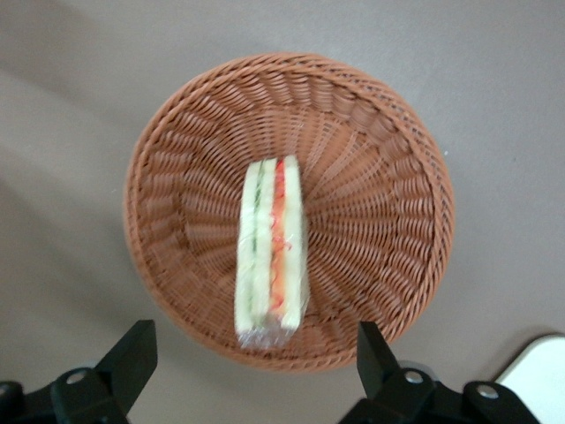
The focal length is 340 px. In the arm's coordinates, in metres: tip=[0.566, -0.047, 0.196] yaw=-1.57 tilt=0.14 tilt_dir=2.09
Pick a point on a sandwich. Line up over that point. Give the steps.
Sandwich: at (271, 253)
Going straight down, the gripper lands at: (285, 252)
Offset right in the image: about -0.011 m
Offset up in the image: about -0.002 m
Image right, in the arm's axes = (cos(yaw), sin(yaw)) = (cos(-1.57), sin(-1.57)) = (0.001, -1.000)
Image up, in the arm's axes = (-sin(yaw), cos(yaw)) = (1.000, 0.001)
Move = offset right * image right + offset up * image up = -0.011 * (0.001, -1.000) + (-0.002) * (1.000, 0.001) = (-0.002, 0.011) m
New position = tip + move = (0.566, -0.047) + (-0.002, 0.011) = (0.564, -0.036) m
Distance to move = sqrt((-0.002)^2 + 0.011^2) = 0.011 m
Lined up before the move (within 0.02 m)? 0.011 < 0.02, so yes
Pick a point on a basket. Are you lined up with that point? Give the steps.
Basket: at (372, 204)
Going straight down, the gripper lands at: (285, 252)
Offset right in the image: about 0.074 m
Offset up in the image: about 0.022 m
Image right, in the arm's axes = (cos(yaw), sin(yaw)) = (cos(-1.57), sin(-1.57)) = (0.001, -1.000)
Image up, in the arm's axes = (-sin(yaw), cos(yaw)) = (1.000, 0.001)
Move = offset right * image right + offset up * image up = 0.074 * (0.001, -1.000) + 0.022 * (1.000, 0.001) = (0.022, -0.074) m
New position = tip + move = (0.566, -0.047) + (0.022, -0.074) = (0.588, -0.121) m
Distance to move = sqrt(0.022^2 + (-0.074)^2) = 0.077 m
Lined up (within 0.02 m)? 0.077 >= 0.02, so no
